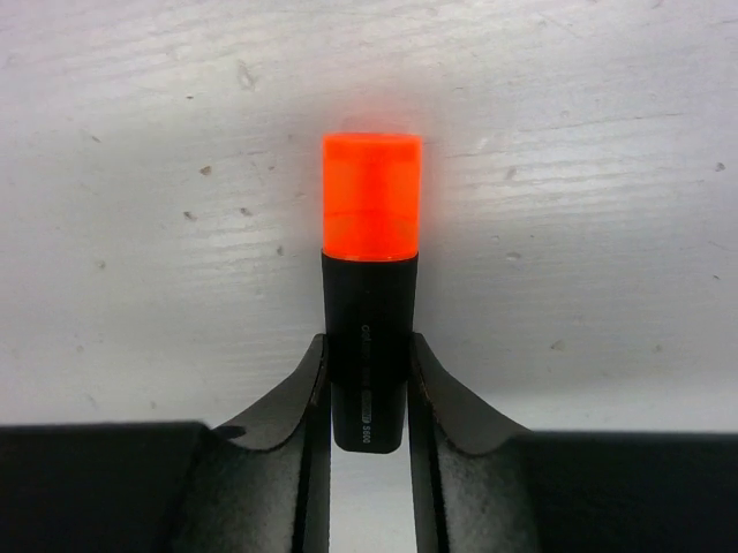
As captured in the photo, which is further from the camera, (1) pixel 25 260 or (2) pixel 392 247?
(1) pixel 25 260

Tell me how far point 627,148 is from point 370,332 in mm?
87

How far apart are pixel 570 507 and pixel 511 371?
12.7 centimetres

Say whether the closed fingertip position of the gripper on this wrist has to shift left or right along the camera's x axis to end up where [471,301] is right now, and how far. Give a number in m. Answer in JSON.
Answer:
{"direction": "right", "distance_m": 0.031}

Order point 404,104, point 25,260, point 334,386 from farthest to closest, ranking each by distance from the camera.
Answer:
point 25,260 → point 404,104 → point 334,386

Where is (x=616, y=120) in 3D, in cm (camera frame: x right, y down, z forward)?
(6.4, -4.4, 12.1)

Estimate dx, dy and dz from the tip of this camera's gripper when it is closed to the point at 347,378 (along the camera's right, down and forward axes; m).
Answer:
(-0.008, 0.011, -0.013)

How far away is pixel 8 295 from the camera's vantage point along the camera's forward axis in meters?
0.152

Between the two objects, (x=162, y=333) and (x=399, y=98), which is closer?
(x=399, y=98)

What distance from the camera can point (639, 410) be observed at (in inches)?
6.13

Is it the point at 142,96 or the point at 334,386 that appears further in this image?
the point at 142,96

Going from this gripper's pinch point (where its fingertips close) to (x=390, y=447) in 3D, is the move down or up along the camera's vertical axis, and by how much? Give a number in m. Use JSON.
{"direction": "down", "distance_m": 0.037}

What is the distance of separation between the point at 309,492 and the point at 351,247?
0.068m

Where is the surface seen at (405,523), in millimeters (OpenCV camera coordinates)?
(11, 98, 184)

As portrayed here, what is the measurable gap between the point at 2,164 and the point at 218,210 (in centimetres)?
6.6

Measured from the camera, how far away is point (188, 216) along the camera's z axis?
0.138m

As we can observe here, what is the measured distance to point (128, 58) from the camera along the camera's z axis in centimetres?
12.1

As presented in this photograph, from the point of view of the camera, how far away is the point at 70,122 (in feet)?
0.422

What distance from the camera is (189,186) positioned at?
0.440 feet

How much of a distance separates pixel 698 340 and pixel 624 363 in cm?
2.4

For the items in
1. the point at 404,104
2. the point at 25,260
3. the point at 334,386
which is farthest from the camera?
the point at 25,260

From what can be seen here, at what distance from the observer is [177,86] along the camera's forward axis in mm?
124

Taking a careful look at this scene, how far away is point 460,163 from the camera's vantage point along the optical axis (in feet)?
0.418

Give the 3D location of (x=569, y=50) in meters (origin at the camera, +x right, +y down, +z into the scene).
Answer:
(0.049, -0.060, 0.115)

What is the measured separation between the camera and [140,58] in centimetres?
12.1

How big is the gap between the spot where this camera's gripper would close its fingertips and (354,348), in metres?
0.018

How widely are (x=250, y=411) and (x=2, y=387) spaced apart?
14.1 centimetres
